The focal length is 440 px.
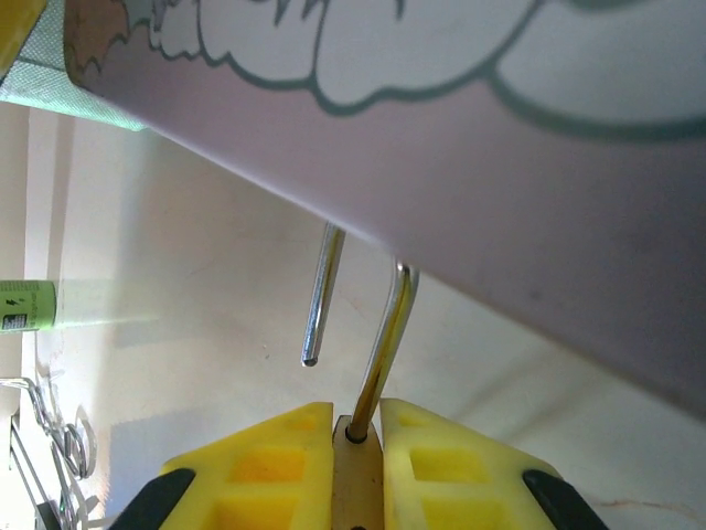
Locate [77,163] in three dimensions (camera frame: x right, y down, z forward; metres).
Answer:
(-0.235, -0.087, 0.370)

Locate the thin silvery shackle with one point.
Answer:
[380,343]

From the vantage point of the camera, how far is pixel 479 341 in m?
0.107

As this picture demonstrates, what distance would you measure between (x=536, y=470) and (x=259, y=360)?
0.127 m

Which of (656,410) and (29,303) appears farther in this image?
(29,303)

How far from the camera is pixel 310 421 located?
80 mm

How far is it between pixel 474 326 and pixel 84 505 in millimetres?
391

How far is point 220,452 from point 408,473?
30mm

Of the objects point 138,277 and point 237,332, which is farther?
point 138,277

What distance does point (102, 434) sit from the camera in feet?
1.042

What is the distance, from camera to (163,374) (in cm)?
23.8

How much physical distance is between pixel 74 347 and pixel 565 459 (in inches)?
15.85

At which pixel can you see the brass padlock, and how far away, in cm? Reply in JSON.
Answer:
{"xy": [355, 475], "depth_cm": 7.8}

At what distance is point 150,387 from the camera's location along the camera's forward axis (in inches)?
9.92

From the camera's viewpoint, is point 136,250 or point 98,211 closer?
point 136,250

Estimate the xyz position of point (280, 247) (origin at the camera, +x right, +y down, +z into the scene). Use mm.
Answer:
(-26, -6, 164)

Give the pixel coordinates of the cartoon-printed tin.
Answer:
[496,133]

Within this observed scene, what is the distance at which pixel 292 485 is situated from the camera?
60 millimetres

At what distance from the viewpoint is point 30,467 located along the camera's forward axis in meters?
0.501

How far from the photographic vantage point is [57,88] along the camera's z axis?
0.205 metres
